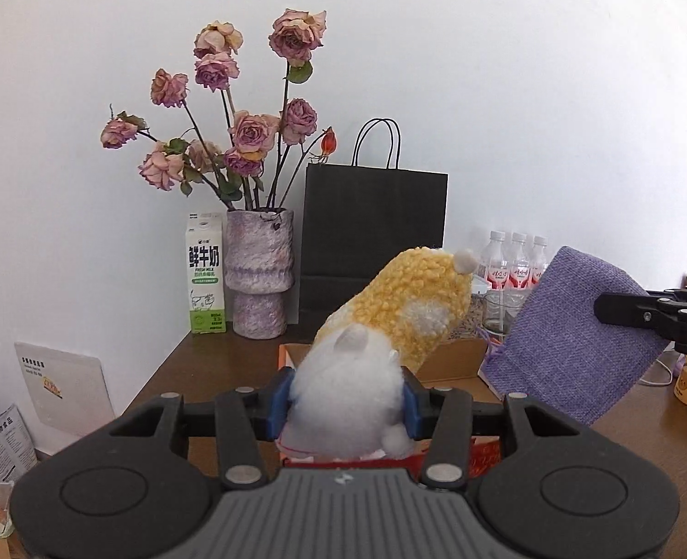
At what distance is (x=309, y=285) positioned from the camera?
613 mm

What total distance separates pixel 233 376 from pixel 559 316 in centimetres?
45.5

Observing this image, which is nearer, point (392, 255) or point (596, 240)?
point (392, 255)

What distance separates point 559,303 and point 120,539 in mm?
243

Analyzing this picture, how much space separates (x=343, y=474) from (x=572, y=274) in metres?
0.202

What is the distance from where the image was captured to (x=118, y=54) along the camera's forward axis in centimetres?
57.3

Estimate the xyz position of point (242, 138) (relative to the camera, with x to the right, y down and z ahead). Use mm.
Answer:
(-146, -205, 453)

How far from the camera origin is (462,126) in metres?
0.662

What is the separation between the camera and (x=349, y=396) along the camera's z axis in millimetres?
114

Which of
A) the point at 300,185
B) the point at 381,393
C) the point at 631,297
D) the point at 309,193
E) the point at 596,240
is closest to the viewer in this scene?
the point at 381,393

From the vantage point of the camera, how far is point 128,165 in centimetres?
64.7

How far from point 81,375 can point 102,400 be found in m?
0.097

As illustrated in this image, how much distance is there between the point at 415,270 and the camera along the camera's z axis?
0.157m

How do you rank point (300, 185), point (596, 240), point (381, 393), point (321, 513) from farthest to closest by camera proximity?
point (596, 240), point (300, 185), point (381, 393), point (321, 513)

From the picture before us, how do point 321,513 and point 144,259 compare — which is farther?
point 144,259

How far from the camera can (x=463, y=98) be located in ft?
2.122

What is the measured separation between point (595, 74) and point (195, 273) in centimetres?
112.2

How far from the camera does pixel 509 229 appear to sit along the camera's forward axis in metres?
0.718

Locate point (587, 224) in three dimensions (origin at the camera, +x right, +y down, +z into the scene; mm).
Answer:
(636, -149, 722)

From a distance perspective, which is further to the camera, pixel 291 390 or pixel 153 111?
pixel 153 111

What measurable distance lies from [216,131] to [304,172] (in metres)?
0.214

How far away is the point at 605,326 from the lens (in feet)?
0.541

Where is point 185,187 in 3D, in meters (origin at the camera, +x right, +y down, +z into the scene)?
(-0.258, -0.152, 0.507)
